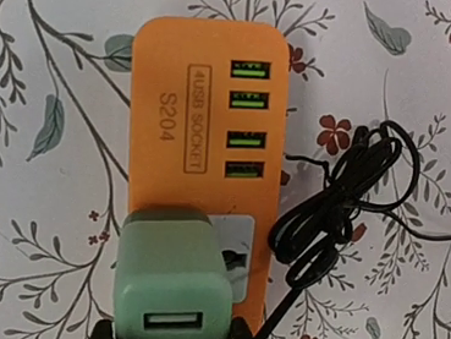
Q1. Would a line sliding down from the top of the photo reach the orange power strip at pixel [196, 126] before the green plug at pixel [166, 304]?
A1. Yes.

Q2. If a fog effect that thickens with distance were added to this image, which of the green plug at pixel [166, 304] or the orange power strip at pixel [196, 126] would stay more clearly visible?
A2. The green plug.

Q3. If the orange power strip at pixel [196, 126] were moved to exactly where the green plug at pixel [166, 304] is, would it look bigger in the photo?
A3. Yes.

